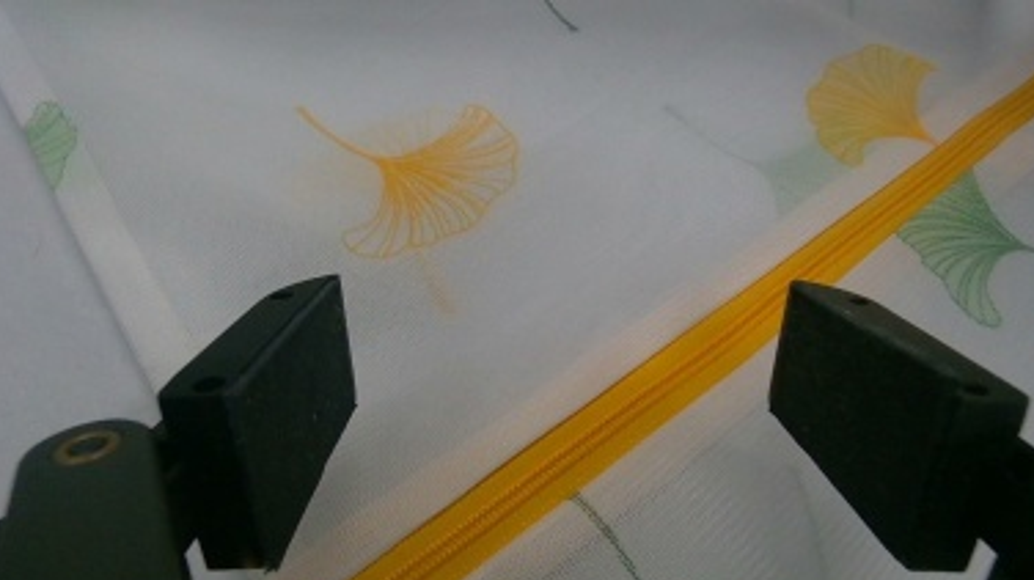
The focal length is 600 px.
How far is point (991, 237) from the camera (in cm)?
14.5
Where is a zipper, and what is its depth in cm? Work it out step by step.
Location: (655, 399)
Endpoints: (693, 326), (728, 373)
Span in the image = √((728 - 693)² + (373 - 326)²) = 59 px
Actual span ≈ 1.2 cm
Distance = focal length · actual span / span in the image = 600 · 1.2 / 59 = 12.2 cm
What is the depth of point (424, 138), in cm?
15.5
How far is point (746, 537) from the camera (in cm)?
11.0
